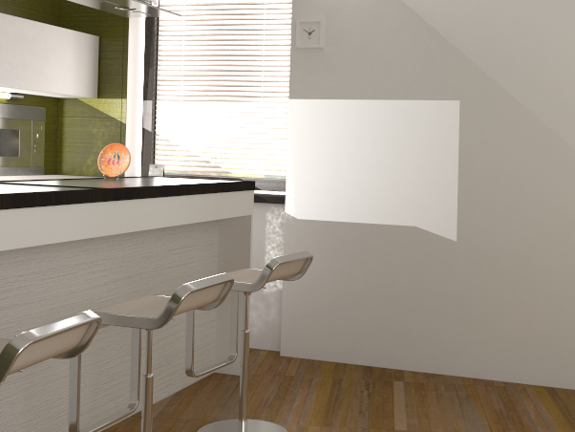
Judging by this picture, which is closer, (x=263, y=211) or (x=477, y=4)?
(x=477, y=4)

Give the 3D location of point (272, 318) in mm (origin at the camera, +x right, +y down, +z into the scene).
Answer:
(-94, 672, 5623)

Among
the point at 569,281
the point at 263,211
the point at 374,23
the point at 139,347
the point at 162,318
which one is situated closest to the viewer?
the point at 162,318

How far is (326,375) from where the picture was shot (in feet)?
16.6

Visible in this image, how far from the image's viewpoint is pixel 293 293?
5434 mm

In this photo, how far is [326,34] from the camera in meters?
5.25

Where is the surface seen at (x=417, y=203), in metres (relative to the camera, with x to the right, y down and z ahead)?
(0.79, -0.08, 5.10)

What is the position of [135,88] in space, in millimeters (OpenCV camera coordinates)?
(-1069, -900, 6020)

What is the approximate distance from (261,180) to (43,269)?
2414 millimetres

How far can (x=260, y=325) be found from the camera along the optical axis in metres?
5.66

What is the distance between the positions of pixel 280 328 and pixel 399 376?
0.93 metres

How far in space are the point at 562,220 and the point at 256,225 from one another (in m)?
1.97

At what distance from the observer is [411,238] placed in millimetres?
5127

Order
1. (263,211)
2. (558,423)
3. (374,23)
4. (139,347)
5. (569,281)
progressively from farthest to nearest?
1. (263,211)
2. (374,23)
3. (569,281)
4. (558,423)
5. (139,347)

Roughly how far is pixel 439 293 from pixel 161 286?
5.55 feet

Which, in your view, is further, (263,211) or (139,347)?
(263,211)

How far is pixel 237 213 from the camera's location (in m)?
4.74

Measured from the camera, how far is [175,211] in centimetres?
409

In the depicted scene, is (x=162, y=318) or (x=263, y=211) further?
(x=263, y=211)

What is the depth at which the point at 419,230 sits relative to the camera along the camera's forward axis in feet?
16.7

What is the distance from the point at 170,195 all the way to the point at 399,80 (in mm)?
1782

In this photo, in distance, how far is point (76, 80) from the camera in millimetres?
5765

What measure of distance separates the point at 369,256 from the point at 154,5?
1.99 m
